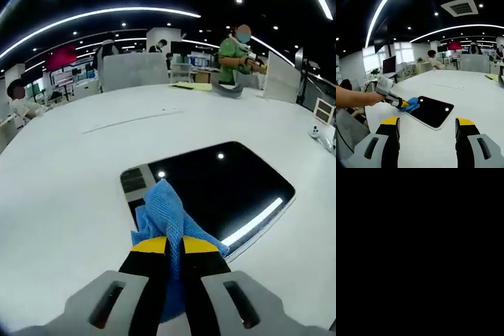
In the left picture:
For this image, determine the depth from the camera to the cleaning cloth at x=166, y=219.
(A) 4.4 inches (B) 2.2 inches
(A)

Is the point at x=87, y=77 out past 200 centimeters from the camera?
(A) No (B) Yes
(B)

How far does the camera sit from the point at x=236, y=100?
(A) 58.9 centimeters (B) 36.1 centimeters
(A)

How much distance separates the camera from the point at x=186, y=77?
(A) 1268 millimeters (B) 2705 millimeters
(B)

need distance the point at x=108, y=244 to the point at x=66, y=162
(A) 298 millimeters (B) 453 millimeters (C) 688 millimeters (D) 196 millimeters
(D)

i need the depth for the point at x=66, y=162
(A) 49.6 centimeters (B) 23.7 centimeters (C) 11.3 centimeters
(B)

